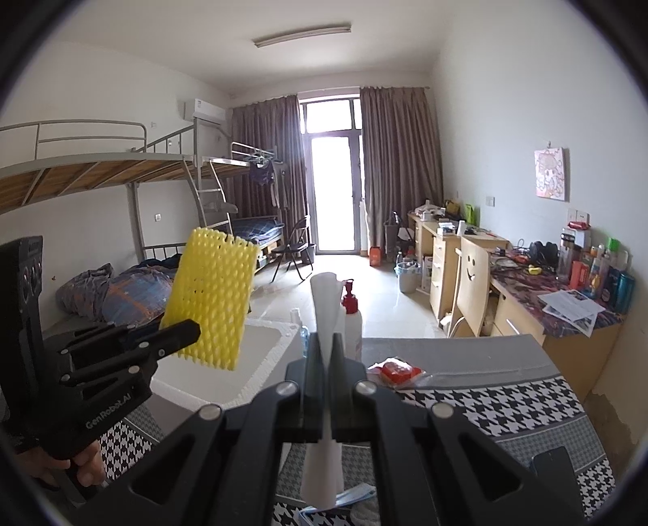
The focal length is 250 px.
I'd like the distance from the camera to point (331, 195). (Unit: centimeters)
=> 382
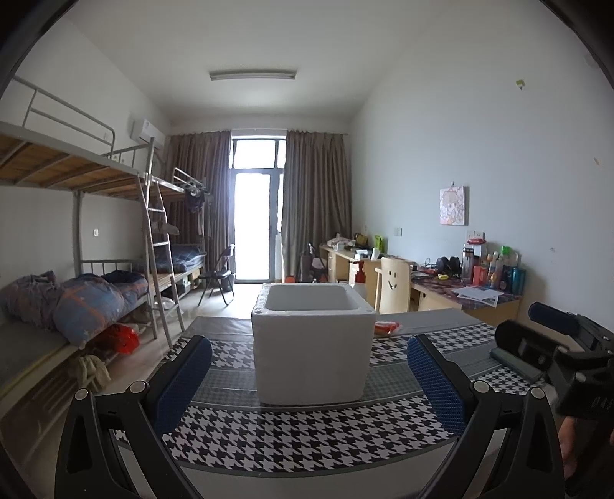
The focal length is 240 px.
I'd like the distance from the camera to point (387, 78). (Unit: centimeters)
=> 218
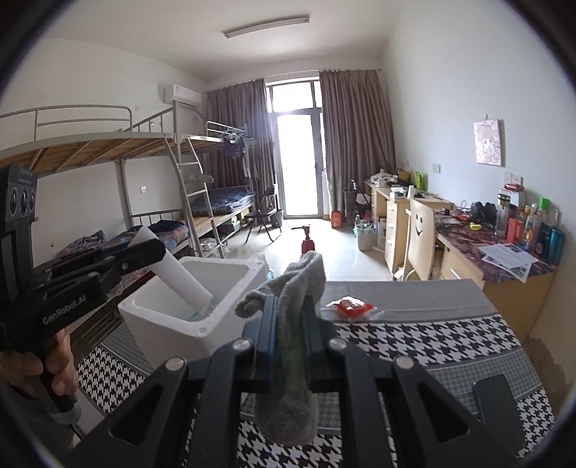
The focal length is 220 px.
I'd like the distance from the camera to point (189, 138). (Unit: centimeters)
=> 189
